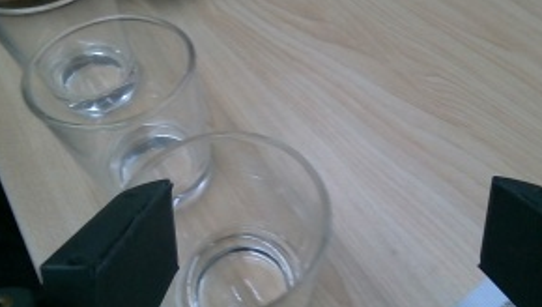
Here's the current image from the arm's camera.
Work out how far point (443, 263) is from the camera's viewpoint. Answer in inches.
It's 8.3 in away.
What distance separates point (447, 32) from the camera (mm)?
Roughly 327 mm.
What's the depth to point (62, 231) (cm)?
The depth is 22.9 cm.
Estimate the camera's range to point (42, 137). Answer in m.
0.269 m or so.
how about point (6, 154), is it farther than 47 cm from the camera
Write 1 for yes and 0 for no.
0
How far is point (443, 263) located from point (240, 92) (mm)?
Close to 172 mm.
